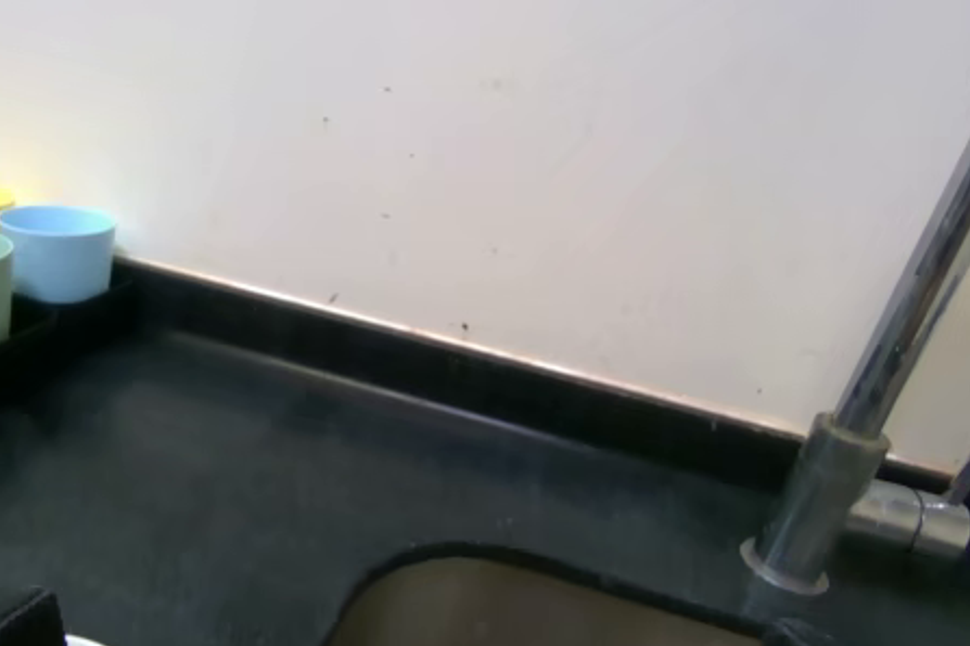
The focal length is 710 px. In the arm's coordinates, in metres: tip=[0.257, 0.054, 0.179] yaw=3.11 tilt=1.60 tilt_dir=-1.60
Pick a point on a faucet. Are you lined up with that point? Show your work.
Faucet: pixel (836, 504)
Where the gripper would land if lowered vertically: below the image
Gap right in the image ≈ 0.237 m
Gap up in the image ≈ 0.231 m
Image right, in the arm's axes = (cos(yaw), sin(yaw)) = (cos(3.11), sin(3.11)) = (-1.000, 0.032)
Image up, in the arm's axes = (-sin(yaw), cos(yaw)) = (-0.032, -1.000)
Move = gap right · image right + gap up · image up = 0.237 · (-1.000, 0.032) + 0.231 · (-0.032, -1.000) = (-0.244, -0.223) m
Target = tip + move = (0.257, 0.054) + (-0.244, -0.223) = (0.013, -0.169) m
Length of the move = √((-0.244)² + (-0.223)²) = 0.331 m
Lined up (within 0.02 m)? 0.331 ≥ 0.02, so no
